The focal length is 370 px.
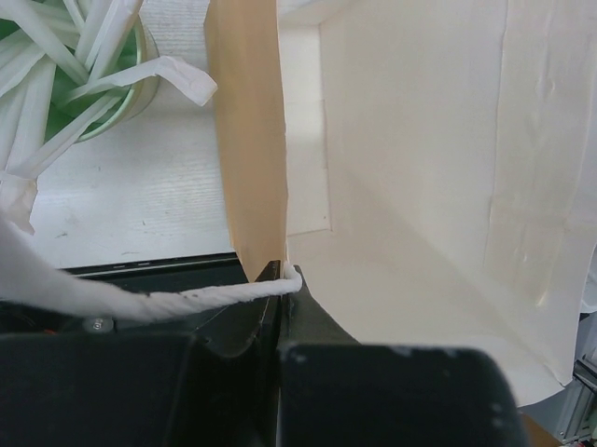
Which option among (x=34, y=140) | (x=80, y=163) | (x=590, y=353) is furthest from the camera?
(x=590, y=353)

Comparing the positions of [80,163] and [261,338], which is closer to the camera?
[261,338]

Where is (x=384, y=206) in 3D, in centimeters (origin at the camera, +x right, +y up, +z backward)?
(8.1, 2.0, -33.6)

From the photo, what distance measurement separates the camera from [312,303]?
3.86 inches

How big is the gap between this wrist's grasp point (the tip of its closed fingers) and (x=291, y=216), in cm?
24.9

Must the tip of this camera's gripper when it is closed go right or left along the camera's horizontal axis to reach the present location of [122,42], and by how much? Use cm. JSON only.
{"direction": "left", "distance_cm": 8.2}

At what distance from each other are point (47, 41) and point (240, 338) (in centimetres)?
23.4

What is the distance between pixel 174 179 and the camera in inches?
14.61

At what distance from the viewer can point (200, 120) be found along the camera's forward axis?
359 mm

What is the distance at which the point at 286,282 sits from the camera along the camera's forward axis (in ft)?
0.374

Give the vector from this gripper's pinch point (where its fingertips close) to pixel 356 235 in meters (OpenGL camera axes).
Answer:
(0.065, 0.010, -0.218)

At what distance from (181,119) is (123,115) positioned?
5.89 inches

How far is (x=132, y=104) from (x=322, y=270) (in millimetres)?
214

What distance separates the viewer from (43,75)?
8.63 inches

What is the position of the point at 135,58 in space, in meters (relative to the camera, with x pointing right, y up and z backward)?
(-0.089, 0.094, -0.200)

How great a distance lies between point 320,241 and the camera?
1.290 ft

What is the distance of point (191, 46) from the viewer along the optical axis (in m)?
0.335

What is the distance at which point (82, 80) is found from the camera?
261 millimetres

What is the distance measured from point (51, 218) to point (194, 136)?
0.159 meters

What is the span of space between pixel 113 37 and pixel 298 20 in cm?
21.6

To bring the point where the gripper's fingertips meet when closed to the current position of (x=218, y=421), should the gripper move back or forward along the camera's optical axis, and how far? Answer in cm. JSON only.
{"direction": "back", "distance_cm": 10.2}

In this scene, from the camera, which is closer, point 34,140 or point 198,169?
point 34,140

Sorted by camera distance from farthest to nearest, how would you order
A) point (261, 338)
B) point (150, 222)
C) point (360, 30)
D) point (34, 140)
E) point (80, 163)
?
point (150, 222) > point (80, 163) > point (360, 30) > point (34, 140) > point (261, 338)

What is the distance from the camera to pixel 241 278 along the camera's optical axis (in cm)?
43.0

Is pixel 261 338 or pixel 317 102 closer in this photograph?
pixel 261 338

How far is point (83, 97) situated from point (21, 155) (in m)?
0.084

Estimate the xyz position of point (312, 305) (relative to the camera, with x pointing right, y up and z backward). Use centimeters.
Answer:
(0.4, -2.1, -9.6)
